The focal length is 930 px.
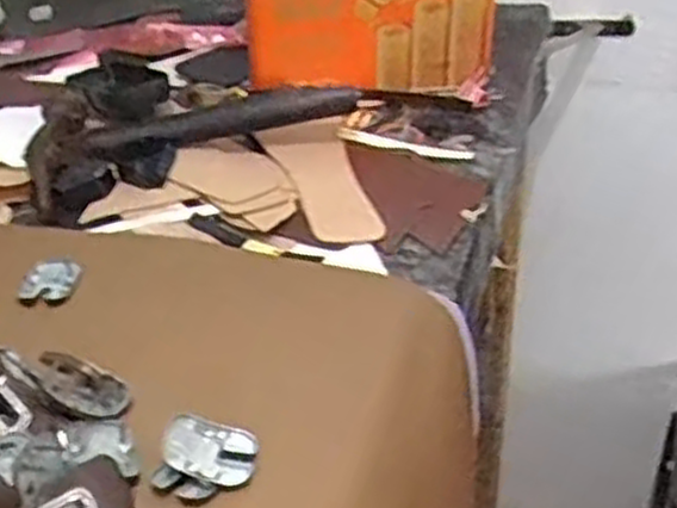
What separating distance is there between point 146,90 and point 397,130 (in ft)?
0.61

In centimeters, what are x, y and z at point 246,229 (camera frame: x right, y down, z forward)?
(-5.7, -1.5, 57.3)

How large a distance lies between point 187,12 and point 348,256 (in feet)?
1.54

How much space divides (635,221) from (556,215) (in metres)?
0.08

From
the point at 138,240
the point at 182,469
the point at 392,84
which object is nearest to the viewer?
the point at 182,469

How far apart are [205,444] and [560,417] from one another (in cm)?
85.8

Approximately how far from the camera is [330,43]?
69.8 cm

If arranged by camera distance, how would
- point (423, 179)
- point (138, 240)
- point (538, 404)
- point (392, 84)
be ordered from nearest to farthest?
1. point (138, 240)
2. point (423, 179)
3. point (392, 84)
4. point (538, 404)

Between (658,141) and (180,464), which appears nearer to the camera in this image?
(180,464)

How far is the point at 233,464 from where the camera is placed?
1.280ft

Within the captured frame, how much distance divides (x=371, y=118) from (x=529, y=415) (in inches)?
24.27

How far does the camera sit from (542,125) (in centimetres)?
94.5

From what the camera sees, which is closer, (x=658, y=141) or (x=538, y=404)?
(x=658, y=141)

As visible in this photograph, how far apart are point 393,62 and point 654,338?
57.8 centimetres

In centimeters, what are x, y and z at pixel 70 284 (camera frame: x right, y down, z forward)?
(-14.9, 1.7, 50.7)

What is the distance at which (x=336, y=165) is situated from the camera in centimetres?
63.5

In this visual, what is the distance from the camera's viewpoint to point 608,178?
0.99m

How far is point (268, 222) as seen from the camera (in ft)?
1.90

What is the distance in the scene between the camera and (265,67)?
2.395 ft

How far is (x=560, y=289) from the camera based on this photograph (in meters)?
1.11

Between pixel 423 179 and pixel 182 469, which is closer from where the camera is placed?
pixel 182 469

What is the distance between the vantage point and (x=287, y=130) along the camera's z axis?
0.66 metres

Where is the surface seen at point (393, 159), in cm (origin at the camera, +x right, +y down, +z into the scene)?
(3.7, -6.5, 64.9)
